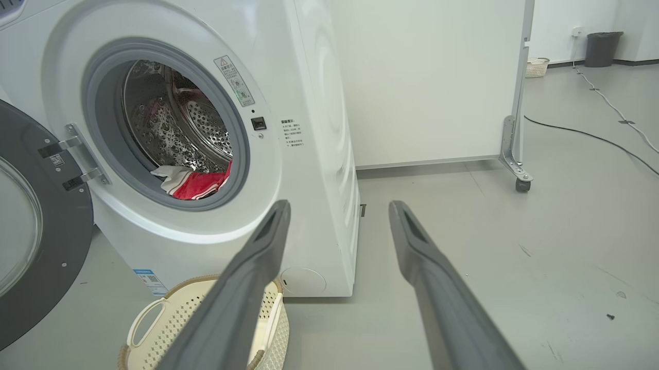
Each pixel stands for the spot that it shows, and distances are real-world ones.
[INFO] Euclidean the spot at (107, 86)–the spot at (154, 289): 55.2 cm
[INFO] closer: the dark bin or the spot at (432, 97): the spot at (432, 97)
